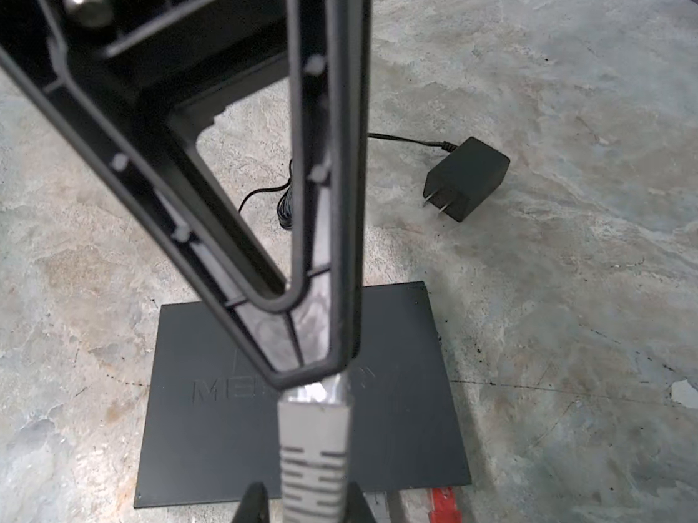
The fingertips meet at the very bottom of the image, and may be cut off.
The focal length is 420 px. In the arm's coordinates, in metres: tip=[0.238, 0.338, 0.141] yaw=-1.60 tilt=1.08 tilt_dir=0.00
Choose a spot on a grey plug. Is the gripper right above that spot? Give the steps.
Grey plug: pixel (312, 459)
Where the gripper would land: (294, 504)
Error right in the picture: about 0.005 m
Error up in the picture: about 0.004 m
Picture right, in the arm's axes = (cos(yaw), sin(yaw)) = (cos(-1.60), sin(-1.60)) = (-0.029, -1.000)
Picture up, in the arm's axes = (-sin(yaw), cos(yaw)) = (1.000, -0.029)
Move = error right * picture right + error up * picture up = 0.005 * (-0.029, -1.000) + 0.004 * (1.000, -0.029) = (0.004, -0.005) m
Target = tip + move = (0.238, 0.338) + (0.004, -0.005) = (0.242, 0.333) m
Distance to move = sqrt(0.004^2 + (-0.005)^2) = 0.006 m
Lined up (within 0.02 m)? 0.006 < 0.02, so yes
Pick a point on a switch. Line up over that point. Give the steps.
Switch: pixel (221, 446)
Where the gripper would land: (294, 504)
Error right in the picture: about -0.042 m
Error up in the picture: about 0.039 m
Picture right, in the arm's axes = (cos(yaw), sin(yaw)) = (cos(-1.60), sin(-1.60)) = (-0.029, -1.000)
Picture up, in the arm's axes = (-sin(yaw), cos(yaw)) = (1.000, -0.029)
Move = error right * picture right + error up * picture up = -0.042 * (-0.029, -1.000) + 0.039 * (1.000, -0.029) = (0.040, 0.041) m
Target = tip + move = (0.238, 0.338) + (0.040, 0.041) = (0.278, 0.379) m
Distance to move = sqrt(0.040^2 + 0.041^2) = 0.057 m
Lined up to begin with (within 0.02 m)? 0.057 >= 0.02, so no
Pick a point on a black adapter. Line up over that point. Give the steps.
Black adapter: pixel (468, 187)
Where the gripper would land: (294, 504)
Error right in the picture: about 0.113 m
Error up in the picture: about 0.189 m
Picture right, in the arm's axes = (cos(yaw), sin(yaw)) = (cos(-1.60), sin(-1.60)) = (-0.029, -1.000)
Picture up, in the arm's axes = (-sin(yaw), cos(yaw)) = (1.000, -0.029)
Move = error right * picture right + error up * picture up = 0.113 * (-0.029, -1.000) + 0.189 * (1.000, -0.029) = (0.186, -0.118) m
Target = tip + move = (0.238, 0.338) + (0.186, -0.118) = (0.424, 0.220) m
Distance to move = sqrt(0.186^2 + (-0.118)^2) = 0.220 m
Lined up to begin with (within 0.02 m)? 0.220 >= 0.02, so no
